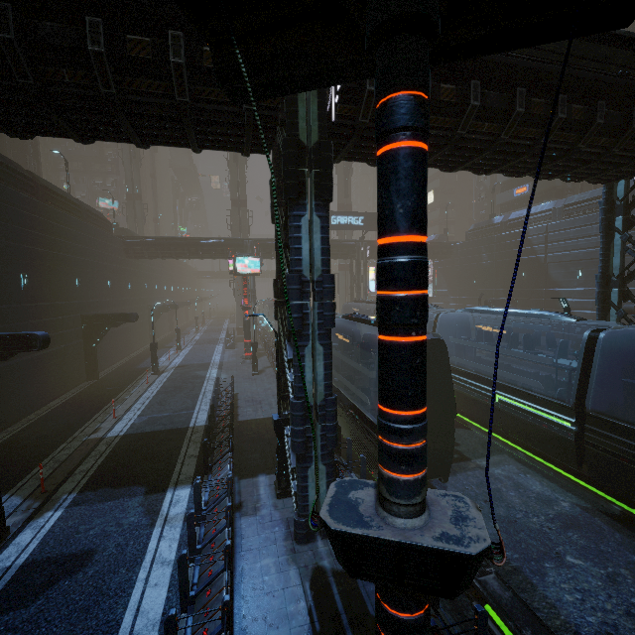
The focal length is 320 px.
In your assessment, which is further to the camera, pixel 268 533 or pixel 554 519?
pixel 554 519

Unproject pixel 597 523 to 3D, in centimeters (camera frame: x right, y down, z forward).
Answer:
(870, 639, 985)

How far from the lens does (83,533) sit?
27.8ft

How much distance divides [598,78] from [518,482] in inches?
511

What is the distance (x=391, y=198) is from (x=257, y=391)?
19724mm

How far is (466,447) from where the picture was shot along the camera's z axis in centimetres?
1463

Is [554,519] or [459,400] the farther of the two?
[459,400]

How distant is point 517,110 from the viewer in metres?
7.91

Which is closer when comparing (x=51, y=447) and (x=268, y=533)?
(x=268, y=533)

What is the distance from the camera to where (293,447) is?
7688 mm

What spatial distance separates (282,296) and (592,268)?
28.9m

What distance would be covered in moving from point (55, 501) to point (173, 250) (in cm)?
2782

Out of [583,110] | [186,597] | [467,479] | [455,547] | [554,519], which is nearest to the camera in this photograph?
[455,547]

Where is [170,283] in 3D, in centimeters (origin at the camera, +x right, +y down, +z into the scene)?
(-2619, -608, 5644)

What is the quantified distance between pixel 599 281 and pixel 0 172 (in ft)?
94.5

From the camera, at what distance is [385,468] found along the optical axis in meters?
1.76

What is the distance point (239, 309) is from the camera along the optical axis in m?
45.7

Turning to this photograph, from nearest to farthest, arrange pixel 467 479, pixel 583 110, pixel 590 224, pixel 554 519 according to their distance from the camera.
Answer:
pixel 583 110 < pixel 554 519 < pixel 467 479 < pixel 590 224

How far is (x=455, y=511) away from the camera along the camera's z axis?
72.1 inches

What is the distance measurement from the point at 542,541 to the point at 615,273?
11.2 meters

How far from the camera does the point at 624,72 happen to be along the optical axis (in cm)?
880

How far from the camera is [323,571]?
7.17m

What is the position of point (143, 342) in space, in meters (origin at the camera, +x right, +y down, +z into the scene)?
(-21.25, 3.09, 38.75)
